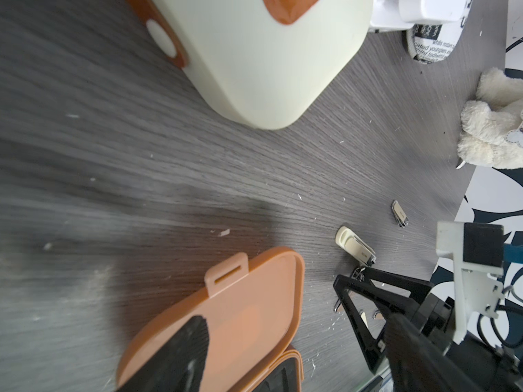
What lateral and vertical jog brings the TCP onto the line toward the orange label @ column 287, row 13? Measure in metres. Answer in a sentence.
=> The sideways and vertical offset from the gripper's axis to the orange label @ column 287, row 13 is 0.002 m to the left and 0.108 m up.
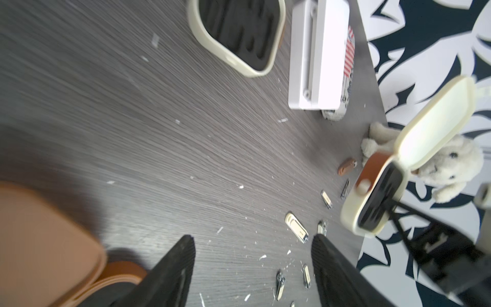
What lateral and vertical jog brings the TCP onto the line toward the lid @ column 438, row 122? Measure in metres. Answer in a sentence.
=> The sideways and vertical offset from the gripper's axis to the lid @ column 438, row 122 is 0.249 m to the right and 0.015 m up.
